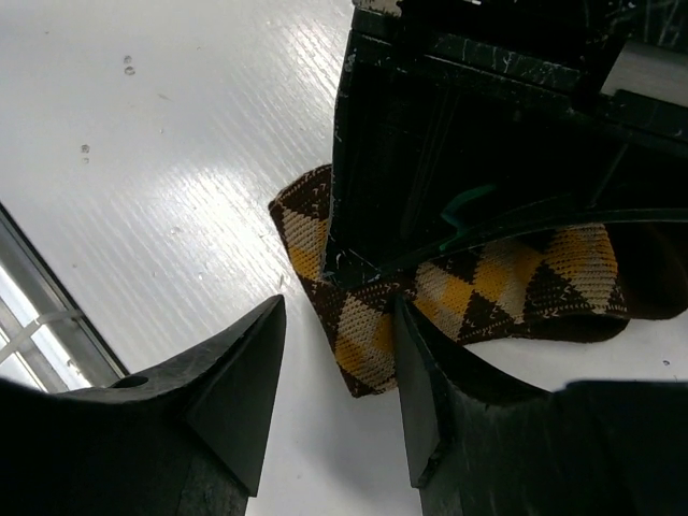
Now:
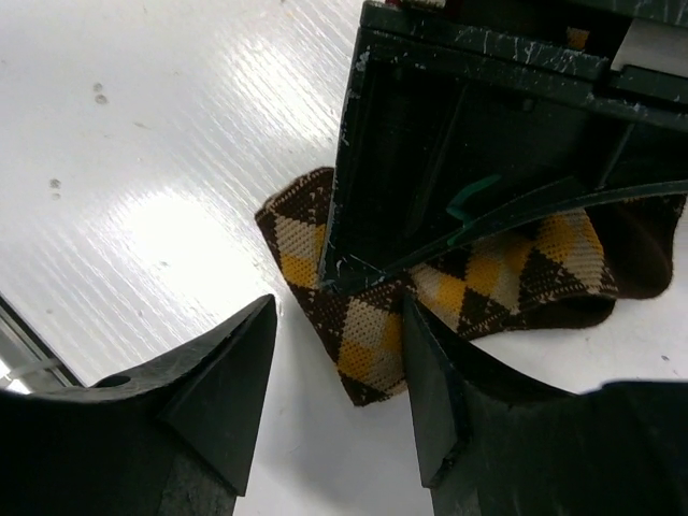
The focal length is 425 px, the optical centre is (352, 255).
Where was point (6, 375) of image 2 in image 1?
[36, 319]
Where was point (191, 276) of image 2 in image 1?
[201, 243]
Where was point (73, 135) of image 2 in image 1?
[103, 104]
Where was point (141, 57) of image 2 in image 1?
[167, 31]
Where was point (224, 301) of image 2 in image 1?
[229, 269]
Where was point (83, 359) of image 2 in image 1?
[102, 313]
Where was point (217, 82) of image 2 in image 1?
[237, 57]
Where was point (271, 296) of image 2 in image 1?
moved
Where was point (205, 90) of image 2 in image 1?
[225, 65]
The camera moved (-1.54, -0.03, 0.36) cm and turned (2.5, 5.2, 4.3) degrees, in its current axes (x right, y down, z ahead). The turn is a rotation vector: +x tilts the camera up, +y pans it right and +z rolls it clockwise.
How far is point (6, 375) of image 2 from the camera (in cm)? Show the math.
Match in image 1: (36, 319)
Lens distortion: small
Corrected for the turn = (36, 319) rotated by (-2.5, -5.2, -4.3) degrees = (-25, 371)
Disparity in x = -25 − 6 = -31 px
Pixels from centre = -25 − 352 = -377 px
Depth = (focal length × move right − pixels from centre × move ahead) / disparity = (425 × (-1.54) − (-377) × 0.36) / (-31) = (-654.5 − (-135.72)) / (-31) = -518.78 / (-31) = 16.7 cm
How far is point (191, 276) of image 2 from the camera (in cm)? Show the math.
Match in image 1: (201, 243)
Lens distortion: small
Corrected for the turn = (201, 243) rotated by (-2.5, -5.2, -4.3) degrees = (156, 275)
Disparity in x = 156 − 191 = -35 px
Pixels from centre = 156 − 352 = -196 px
Depth = (focal length × move right − pixels from centre × move ahead) / disparity = (425 × (-1.54) − (-196) × 0.36) / (-35) = (-654.5 − (-70.56)) / (-35) = -583.94 / (-35) = 16.7 cm
